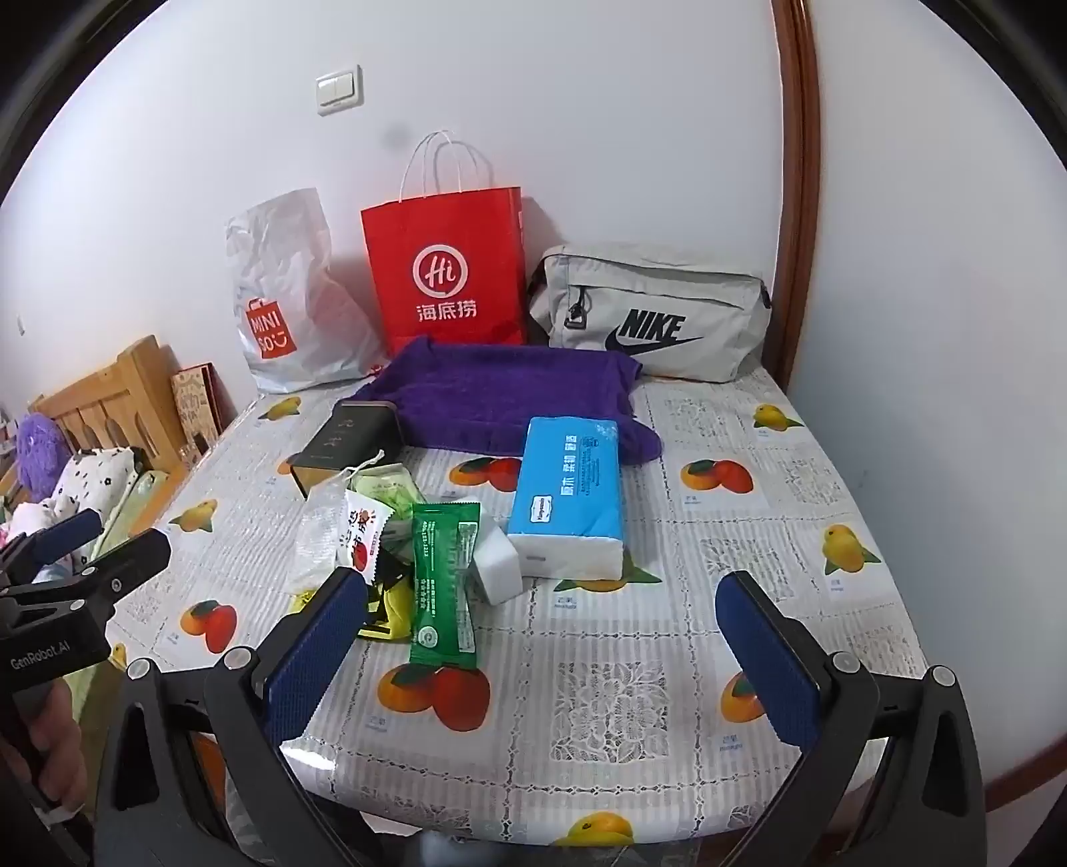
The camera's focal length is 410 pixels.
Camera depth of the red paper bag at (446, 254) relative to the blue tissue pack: farther.
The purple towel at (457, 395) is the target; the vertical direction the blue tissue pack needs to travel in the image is up.
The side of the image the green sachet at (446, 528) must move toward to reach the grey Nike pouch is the right.
